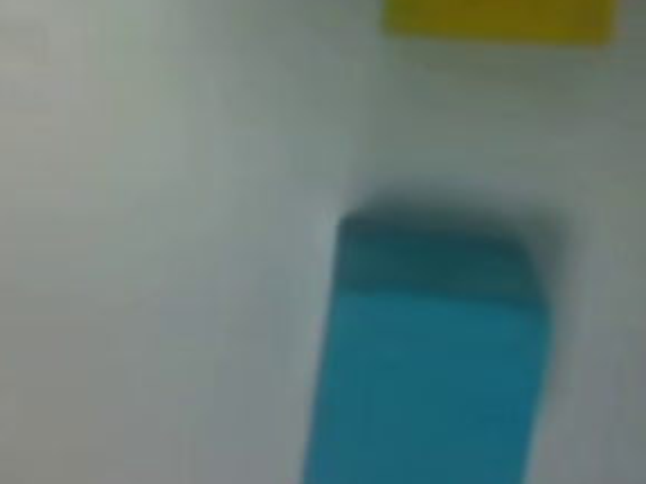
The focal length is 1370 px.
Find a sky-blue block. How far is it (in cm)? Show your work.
Position in the image: (437, 325)
Edges: (321, 352), (540, 385)
Size in pixels = √((540 − 321)² + (385 − 352)²) = 221 px
True size ≈ 3.9 cm
Depth = focal length × true size ÷ size in pixels = 1370 × 3.9 ÷ 221 = 24.2 cm
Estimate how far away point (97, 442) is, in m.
0.278
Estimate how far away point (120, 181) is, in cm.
27.1
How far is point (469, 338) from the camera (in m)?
0.243
